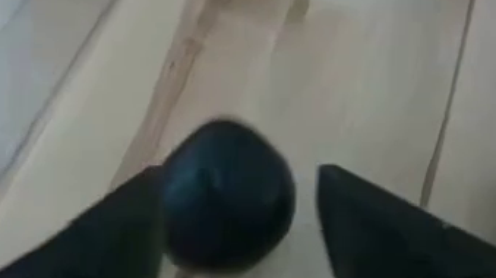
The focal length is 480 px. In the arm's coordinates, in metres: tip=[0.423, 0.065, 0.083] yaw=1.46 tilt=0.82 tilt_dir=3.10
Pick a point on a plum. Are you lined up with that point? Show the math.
Plum: pixel (227, 215)
Going straight down, the gripper lands at: (245, 228)
Gap right in the picture ≈ -0.006 m
Gap up in the picture ≈ 0.003 m
Picture right, in the arm's axes = (cos(yaw), sin(yaw)) = (cos(1.46), sin(1.46)) = (0.111, 0.994)
Picture up, in the arm's axes = (-sin(yaw), cos(yaw)) = (-0.994, 0.111)
Move = gap right × picture right + gap up × picture up = -0.006 × (0.111, 0.994) + 0.003 × (-0.994, 0.111) = (-0.004, -0.006) m
Goal = tip + move = (0.423, 0.065) + (-0.004, -0.006) = (0.419, 0.059) m
Distance to move = √((-0.004)² + (-0.006)²) = 0.007 m
Lined up (within 0.02 m)? 0.007 < 0.02, so yes
